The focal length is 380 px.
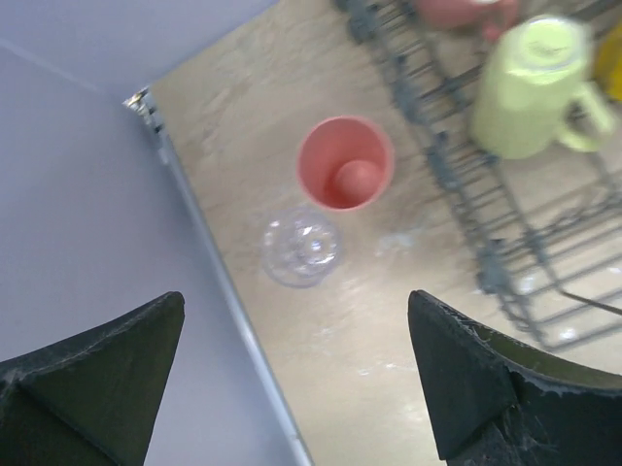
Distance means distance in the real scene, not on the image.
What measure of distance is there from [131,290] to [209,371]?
0.420ft

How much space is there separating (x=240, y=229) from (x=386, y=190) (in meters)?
0.194

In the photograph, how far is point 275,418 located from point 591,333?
38.7 centimetres

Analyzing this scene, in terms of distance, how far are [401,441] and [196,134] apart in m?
0.472

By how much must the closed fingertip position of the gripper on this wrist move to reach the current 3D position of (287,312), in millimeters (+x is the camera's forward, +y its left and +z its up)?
(335, 28, -72)

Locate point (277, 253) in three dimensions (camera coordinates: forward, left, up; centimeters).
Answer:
(48.6, 4.9, -2.2)

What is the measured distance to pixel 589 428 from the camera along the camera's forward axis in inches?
2.10

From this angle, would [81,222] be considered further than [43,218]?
Yes

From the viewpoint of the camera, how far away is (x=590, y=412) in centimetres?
5.2

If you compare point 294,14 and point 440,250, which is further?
point 294,14

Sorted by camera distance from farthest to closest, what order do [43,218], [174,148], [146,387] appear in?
1. [174,148]
2. [43,218]
3. [146,387]

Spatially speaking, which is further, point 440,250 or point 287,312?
point 287,312

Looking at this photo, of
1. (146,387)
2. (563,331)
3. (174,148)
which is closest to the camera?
(146,387)

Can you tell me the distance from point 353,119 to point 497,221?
21.2cm

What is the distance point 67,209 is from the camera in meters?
0.349

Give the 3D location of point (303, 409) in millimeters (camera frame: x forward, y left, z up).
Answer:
(477, 15, -219)

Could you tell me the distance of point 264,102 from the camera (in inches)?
19.35

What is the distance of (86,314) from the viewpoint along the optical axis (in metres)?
0.315

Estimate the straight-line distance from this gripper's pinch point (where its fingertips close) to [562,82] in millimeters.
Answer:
271

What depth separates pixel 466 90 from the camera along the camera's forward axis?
1.426ft

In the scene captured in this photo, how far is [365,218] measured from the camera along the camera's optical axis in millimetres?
462

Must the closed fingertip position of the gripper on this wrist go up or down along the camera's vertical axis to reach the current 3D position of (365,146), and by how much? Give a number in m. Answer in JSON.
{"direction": "up", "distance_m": 0.120}

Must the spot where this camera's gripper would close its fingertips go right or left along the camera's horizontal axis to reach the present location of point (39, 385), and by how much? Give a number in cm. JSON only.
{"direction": "left", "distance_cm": 4.3}

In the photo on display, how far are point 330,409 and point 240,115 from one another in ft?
1.298

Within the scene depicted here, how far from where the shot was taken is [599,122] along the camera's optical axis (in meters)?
0.308

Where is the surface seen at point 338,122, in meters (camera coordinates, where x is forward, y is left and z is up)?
(0.351, -0.021, 0.106)

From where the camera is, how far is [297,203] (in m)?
0.481
